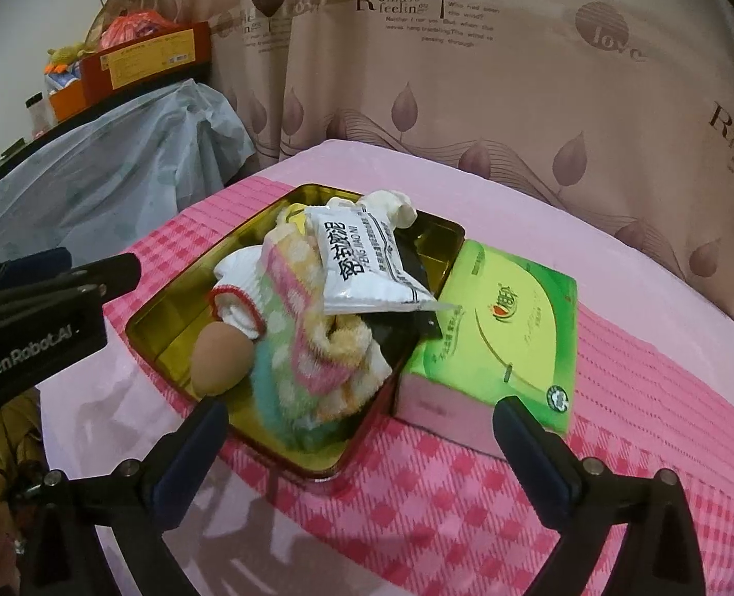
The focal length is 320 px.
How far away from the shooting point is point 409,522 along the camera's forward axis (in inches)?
5.72

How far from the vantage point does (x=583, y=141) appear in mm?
341

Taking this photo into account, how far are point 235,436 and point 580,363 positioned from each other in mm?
263

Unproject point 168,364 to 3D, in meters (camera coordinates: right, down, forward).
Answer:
(-0.153, 0.051, 0.207)

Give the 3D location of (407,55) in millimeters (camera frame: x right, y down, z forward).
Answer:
(67, -398, 407)

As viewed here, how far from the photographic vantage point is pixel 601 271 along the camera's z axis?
0.318m

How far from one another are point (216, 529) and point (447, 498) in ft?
0.452

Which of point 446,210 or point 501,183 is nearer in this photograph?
point 446,210

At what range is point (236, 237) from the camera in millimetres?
255

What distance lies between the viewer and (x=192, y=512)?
13.7 centimetres

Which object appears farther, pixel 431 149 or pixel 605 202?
pixel 431 149

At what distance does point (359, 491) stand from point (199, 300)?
19.0 centimetres

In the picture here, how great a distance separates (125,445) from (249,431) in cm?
10.0

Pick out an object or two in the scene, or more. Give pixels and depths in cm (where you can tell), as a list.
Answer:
- towel [302,339]: 15.0 cm
- green tissue pack [513,329]: 16.6 cm
- gold tin [167,308]: 20.7 cm
- bed [647,318]

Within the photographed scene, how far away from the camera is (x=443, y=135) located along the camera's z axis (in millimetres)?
475

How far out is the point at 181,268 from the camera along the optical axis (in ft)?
0.960

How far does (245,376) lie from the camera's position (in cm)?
20.5
